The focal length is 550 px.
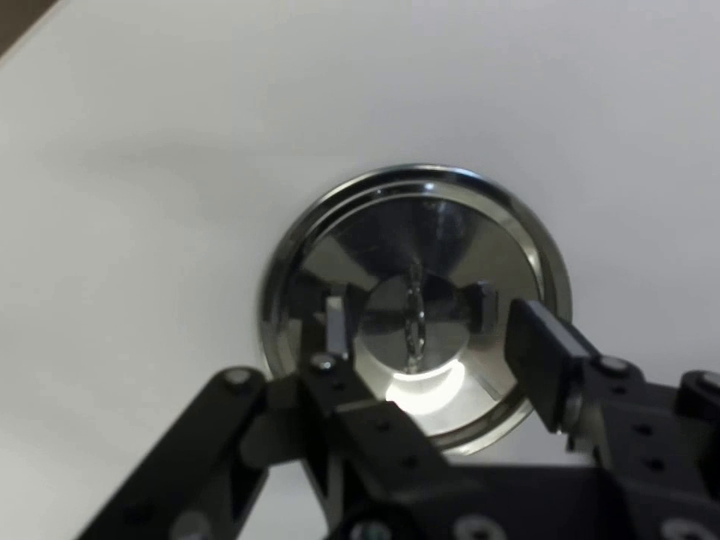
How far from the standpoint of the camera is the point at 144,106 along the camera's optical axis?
6.67 inches

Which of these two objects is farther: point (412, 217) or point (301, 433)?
point (412, 217)

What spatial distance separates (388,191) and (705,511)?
0.120m

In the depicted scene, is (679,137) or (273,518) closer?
(679,137)

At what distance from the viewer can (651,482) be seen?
8.7 centimetres

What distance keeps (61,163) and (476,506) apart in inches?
6.33

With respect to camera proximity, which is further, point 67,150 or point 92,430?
point 92,430

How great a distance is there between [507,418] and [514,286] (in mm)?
47

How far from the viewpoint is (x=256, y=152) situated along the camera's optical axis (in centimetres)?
17.5

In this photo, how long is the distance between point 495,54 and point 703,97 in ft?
0.220

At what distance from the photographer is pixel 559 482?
95 mm

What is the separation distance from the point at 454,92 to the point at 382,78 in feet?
0.075

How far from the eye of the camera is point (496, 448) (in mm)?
198

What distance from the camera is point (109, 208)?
0.176 metres

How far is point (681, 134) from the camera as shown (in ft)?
0.592

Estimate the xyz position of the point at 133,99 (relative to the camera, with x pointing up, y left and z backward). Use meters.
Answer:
(0.054, 0.071, -0.169)

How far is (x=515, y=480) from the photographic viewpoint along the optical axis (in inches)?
3.72

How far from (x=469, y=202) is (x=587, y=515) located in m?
0.109

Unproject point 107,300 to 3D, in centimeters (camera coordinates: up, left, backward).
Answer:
(-1.0, 8.6, -18.2)

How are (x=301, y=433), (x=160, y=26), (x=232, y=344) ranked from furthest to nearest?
(x=232, y=344) → (x=160, y=26) → (x=301, y=433)

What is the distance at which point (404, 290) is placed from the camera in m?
0.181

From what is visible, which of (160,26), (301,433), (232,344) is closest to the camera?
(301,433)

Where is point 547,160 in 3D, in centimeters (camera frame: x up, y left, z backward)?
(3.5, -6.0, -18.0)
